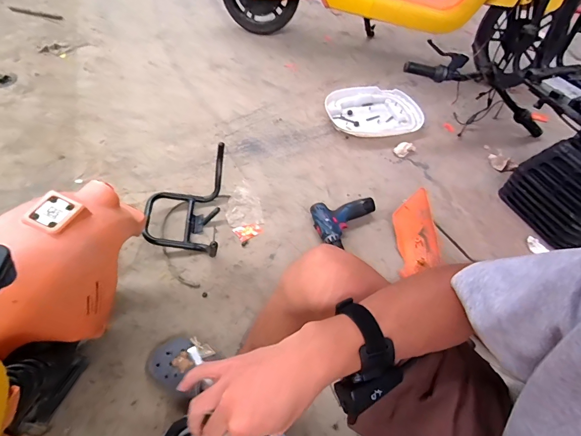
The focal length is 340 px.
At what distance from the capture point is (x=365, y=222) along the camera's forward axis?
38.42 inches

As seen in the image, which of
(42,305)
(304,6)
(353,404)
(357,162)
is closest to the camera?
(353,404)

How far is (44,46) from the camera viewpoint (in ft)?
4.528

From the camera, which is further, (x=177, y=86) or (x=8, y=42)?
(x=8, y=42)

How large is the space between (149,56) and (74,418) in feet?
4.257

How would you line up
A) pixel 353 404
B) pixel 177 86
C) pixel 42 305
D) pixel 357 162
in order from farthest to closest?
pixel 177 86
pixel 357 162
pixel 42 305
pixel 353 404

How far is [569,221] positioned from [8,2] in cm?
239.4

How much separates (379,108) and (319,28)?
65.5 cm

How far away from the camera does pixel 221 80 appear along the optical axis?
4.382 feet

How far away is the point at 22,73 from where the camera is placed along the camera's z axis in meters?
1.272

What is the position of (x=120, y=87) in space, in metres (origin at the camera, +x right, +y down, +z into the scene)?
(-0.636, -0.487, 1.267)

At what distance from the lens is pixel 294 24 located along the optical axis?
5.376ft

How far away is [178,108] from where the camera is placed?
1223 millimetres

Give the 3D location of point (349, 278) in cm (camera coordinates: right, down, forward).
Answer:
(6.9, 7.1, 39.8)

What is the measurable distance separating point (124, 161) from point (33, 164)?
0.862 feet

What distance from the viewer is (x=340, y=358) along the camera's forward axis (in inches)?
12.18

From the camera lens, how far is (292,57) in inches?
57.50

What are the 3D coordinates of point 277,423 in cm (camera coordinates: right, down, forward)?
(-1.1, 17.5, 28.7)

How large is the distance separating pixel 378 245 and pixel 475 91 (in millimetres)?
855

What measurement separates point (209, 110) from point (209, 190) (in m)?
0.382

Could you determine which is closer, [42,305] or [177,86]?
[42,305]

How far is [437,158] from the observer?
3.743ft

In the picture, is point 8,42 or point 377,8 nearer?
point 377,8
